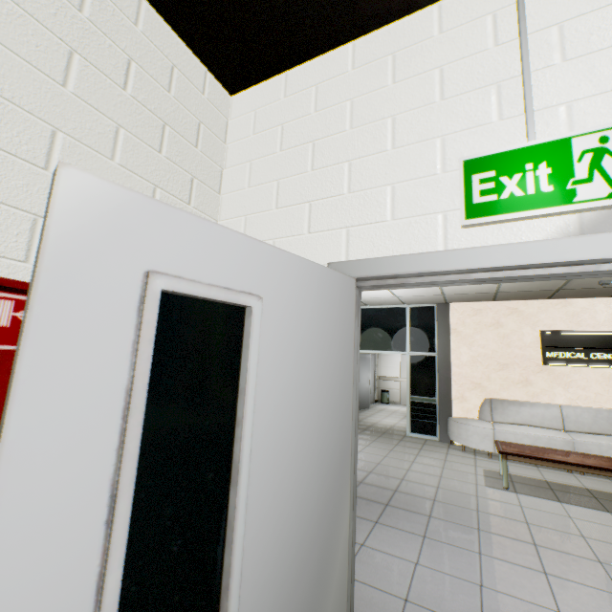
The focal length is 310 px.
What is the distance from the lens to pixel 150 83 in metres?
1.43

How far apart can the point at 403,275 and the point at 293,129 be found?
3.40 feet

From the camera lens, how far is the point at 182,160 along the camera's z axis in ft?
5.19

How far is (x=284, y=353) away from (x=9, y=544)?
0.65m

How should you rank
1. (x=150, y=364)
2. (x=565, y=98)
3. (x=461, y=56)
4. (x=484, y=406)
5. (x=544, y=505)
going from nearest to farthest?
(x=150, y=364) → (x=565, y=98) → (x=461, y=56) → (x=544, y=505) → (x=484, y=406)

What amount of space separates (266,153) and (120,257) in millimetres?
1324

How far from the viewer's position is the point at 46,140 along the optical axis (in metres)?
1.07

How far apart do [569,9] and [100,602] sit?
218 cm

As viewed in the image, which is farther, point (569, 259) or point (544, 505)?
point (544, 505)

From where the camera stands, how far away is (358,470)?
16.3 feet

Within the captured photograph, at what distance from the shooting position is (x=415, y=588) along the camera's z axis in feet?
7.95

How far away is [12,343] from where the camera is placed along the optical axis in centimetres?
75

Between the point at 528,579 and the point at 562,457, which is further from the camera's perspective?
the point at 562,457

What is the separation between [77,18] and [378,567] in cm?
397

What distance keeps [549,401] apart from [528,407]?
477 millimetres

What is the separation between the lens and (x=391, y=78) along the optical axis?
55.7 inches

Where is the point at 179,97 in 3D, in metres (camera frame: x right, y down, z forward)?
(-0.65, -1.08, 1.58)

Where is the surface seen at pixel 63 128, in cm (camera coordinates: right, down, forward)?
(-88, -65, 111)

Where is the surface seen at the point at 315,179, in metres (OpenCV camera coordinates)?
(0.05, -0.63, 1.52)

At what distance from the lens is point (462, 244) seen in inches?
45.3

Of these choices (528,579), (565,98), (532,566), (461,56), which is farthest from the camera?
(532,566)

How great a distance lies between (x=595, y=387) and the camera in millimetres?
6082
